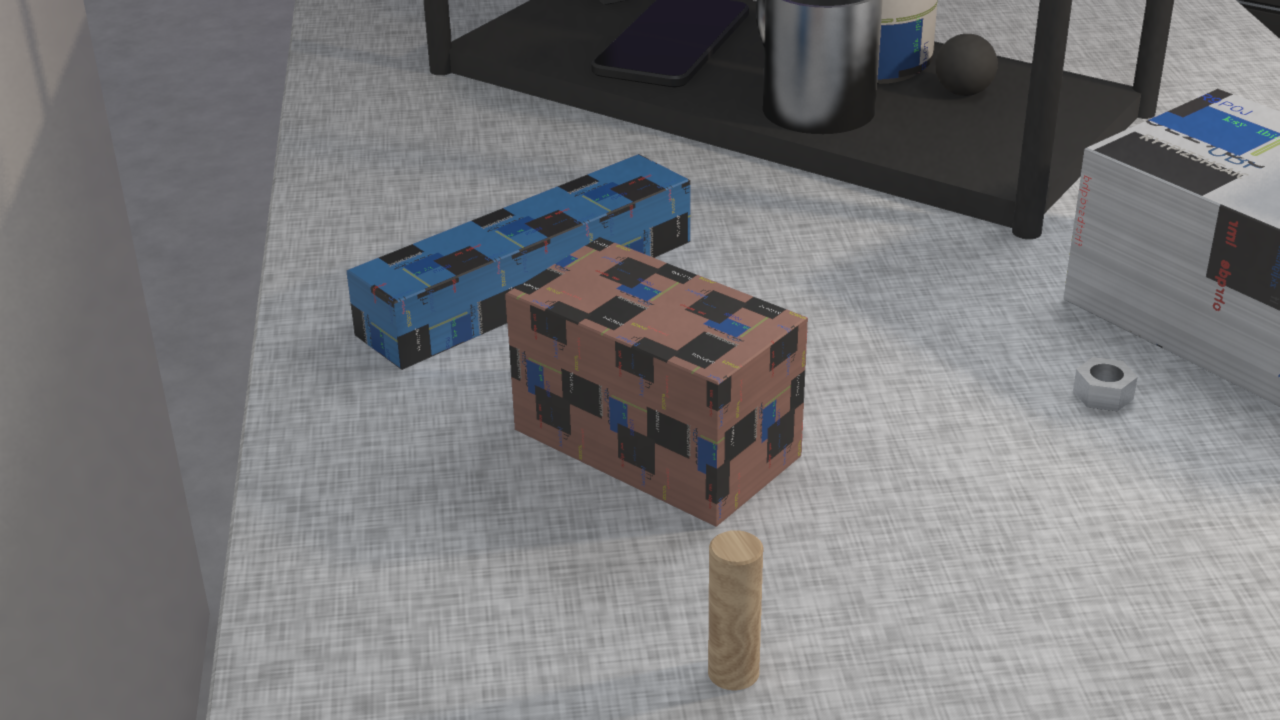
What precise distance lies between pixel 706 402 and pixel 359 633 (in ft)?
0.58

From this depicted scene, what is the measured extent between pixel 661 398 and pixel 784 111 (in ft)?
1.20

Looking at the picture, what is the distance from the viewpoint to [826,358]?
34.52 inches

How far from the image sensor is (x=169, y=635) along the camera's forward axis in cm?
170.4

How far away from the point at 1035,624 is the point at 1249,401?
0.21 metres

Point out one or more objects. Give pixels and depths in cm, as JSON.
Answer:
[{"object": "box", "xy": [658, 377], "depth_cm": 74.1}]

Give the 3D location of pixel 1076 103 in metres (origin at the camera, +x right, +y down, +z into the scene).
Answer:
(0.281, -0.165, 1.090)

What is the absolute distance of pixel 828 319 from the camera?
2.981 ft

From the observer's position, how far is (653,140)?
109.4 cm

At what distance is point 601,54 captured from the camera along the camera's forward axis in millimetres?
1148

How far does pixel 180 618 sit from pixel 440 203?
90.4 cm

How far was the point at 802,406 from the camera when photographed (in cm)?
78.8

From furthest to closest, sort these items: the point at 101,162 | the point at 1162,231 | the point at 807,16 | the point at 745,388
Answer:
the point at 101,162 > the point at 807,16 > the point at 1162,231 > the point at 745,388

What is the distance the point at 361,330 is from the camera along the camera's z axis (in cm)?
89.2

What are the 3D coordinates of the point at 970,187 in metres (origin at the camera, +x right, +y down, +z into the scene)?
(0.195, -0.102, 0.996)

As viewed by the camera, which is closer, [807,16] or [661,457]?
[661,457]

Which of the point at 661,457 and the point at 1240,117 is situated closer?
the point at 661,457

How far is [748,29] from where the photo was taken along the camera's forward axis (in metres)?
1.20
